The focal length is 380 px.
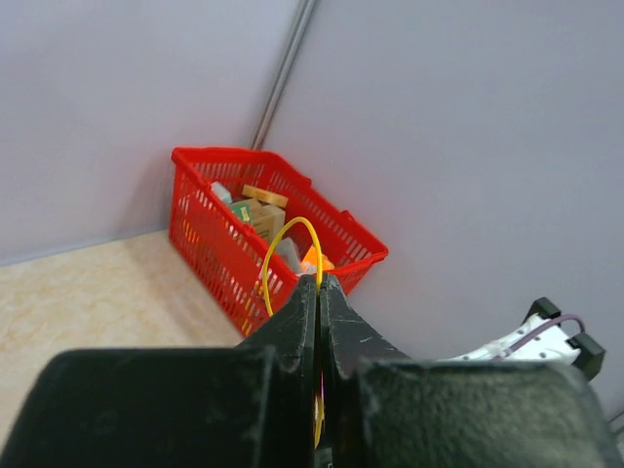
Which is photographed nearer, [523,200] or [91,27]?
[91,27]

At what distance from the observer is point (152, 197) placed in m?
0.899

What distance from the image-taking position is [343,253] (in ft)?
3.041

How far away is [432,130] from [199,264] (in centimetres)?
58.1

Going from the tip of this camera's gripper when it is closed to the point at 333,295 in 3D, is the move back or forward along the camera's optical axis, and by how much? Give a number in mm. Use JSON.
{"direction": "back", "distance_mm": 31}

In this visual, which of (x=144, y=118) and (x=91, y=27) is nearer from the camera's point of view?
(x=91, y=27)

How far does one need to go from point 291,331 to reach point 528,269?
2.459 ft

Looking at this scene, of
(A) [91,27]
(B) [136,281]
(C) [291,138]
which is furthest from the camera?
(C) [291,138]

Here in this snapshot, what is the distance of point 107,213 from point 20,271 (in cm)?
19.4

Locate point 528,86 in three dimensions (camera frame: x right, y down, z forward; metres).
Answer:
(0.370, -0.259, 0.658)

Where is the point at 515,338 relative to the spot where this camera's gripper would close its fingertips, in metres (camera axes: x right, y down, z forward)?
(0.244, 0.110, 0.317)

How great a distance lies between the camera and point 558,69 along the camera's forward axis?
62.9cm

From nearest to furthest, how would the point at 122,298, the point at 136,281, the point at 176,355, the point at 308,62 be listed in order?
the point at 176,355 → the point at 122,298 → the point at 136,281 → the point at 308,62

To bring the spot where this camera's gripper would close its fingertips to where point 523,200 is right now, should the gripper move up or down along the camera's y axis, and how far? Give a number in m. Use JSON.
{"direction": "up", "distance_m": 0.082}

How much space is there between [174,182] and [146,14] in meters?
0.381

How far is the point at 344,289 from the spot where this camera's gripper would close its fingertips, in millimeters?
731

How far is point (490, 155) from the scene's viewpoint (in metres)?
0.717

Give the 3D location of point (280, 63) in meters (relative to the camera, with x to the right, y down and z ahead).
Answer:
(-0.092, -0.426, 0.946)

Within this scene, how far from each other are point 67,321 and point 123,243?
24.9 centimetres

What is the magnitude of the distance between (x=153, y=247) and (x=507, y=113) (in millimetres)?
811

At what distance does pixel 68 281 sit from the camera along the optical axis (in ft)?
2.402

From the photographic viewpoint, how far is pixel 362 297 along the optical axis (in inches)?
37.88

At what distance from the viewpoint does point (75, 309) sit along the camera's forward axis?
0.690 metres

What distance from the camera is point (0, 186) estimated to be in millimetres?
628

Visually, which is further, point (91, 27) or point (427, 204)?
point (427, 204)

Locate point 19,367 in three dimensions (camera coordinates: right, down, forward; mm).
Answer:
(-454, 202, 575)

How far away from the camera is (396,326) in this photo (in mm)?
919
